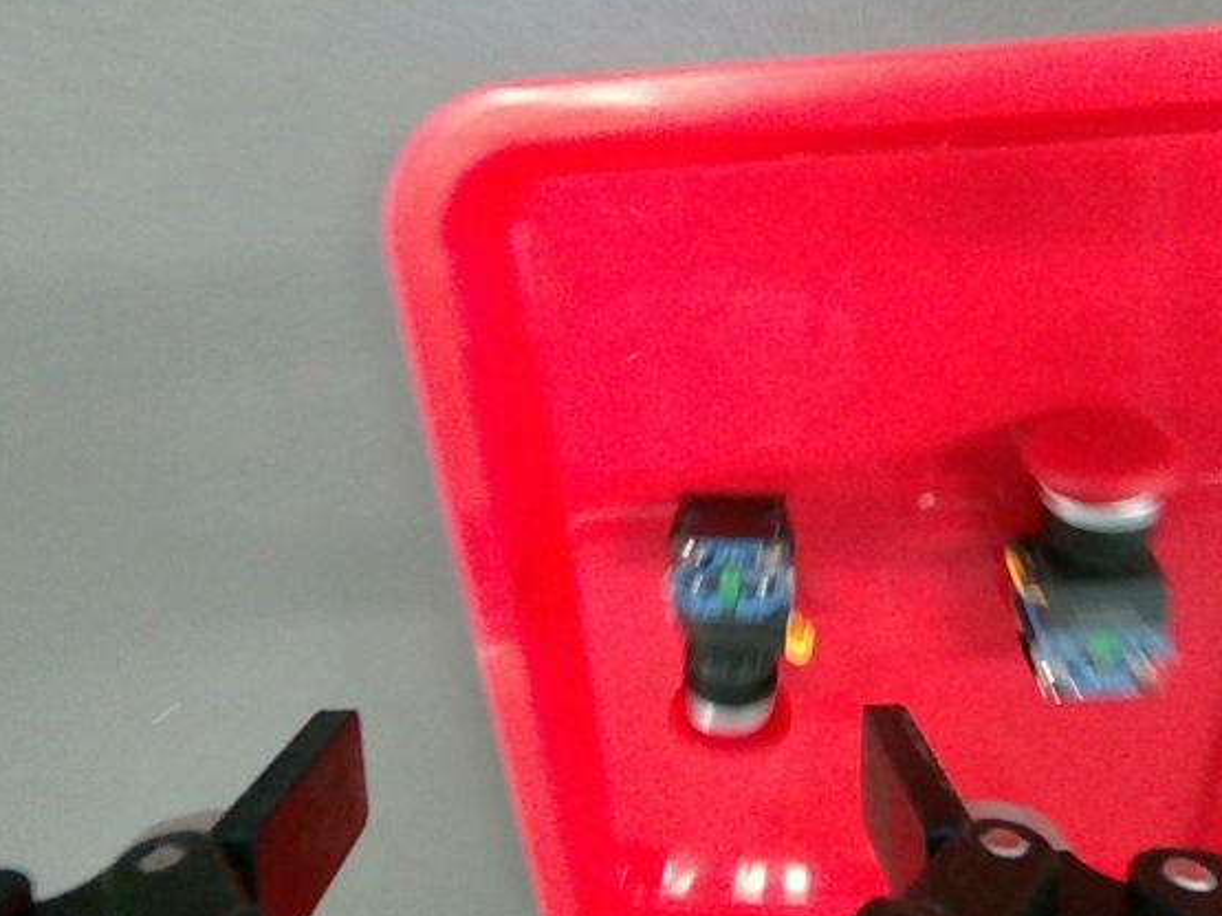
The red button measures 43 millimetres across.
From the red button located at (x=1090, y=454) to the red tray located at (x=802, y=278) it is 89 millimetres.
